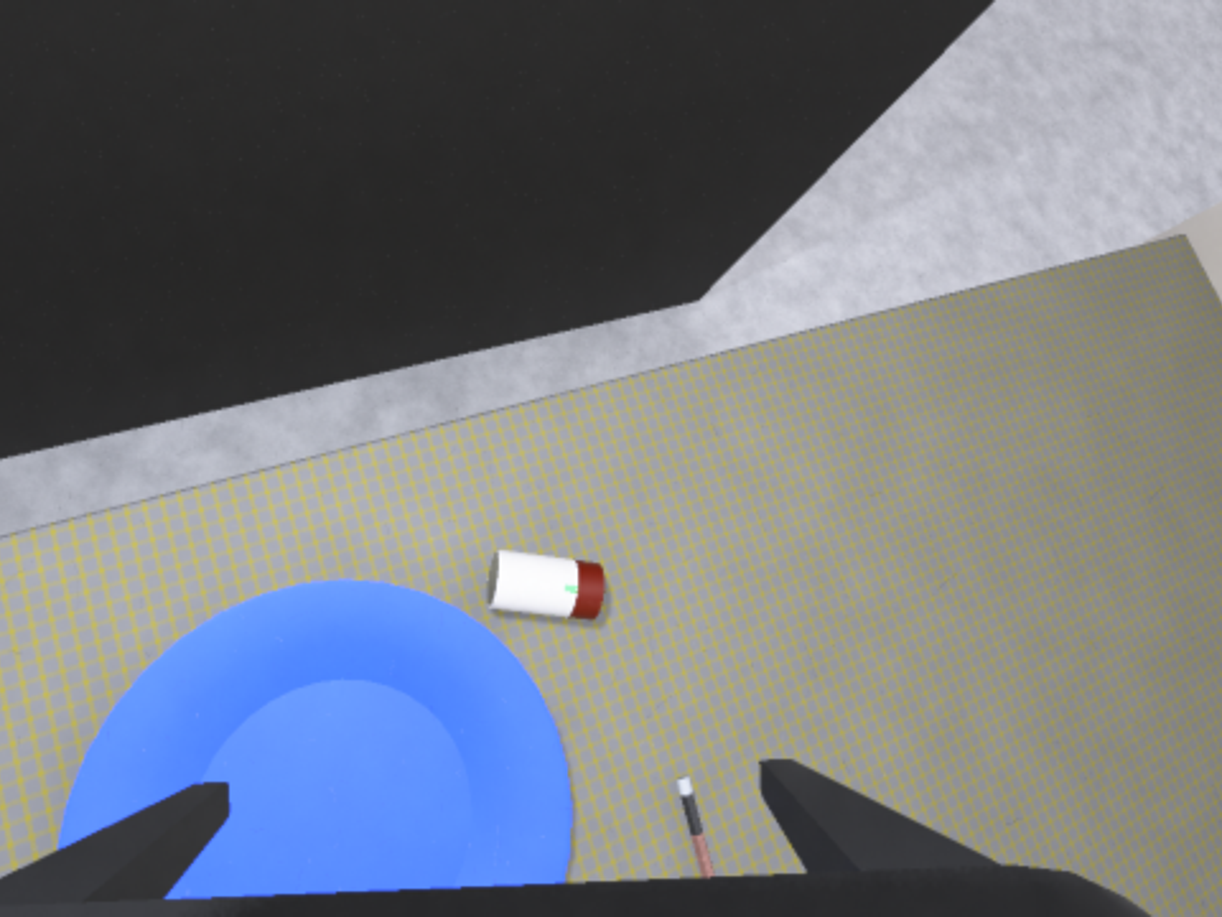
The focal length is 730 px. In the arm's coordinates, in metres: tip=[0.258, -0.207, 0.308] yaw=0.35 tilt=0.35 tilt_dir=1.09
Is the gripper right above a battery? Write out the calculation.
Battery: pixel (546, 584)
Spot straight below the gripper: (394, 695)
Error right in the picture ≈ 0.080 m
Error up in the picture ≈ 0.055 m
Picture right, in the arm's axes = (cos(yaw), sin(yaw)) = (cos(0.35), sin(0.35)) = (0.939, 0.343)
Picture up, in the arm's axes = (-sin(yaw), cos(yaw)) = (-0.343, 0.939)
Move = error right × picture right + error up × picture up = 0.080 × (0.939, 0.343) + 0.055 × (-0.343, 0.939) = (0.056, 0.079) m
Goal = tip + move = (0.258, -0.207) + (0.056, 0.079) = (0.314, -0.128) m
Distance to move = √(0.056² + 0.079²) = 0.097 m
Lined up (within 0.02 m)? 0.097 ≥ 0.02, so no
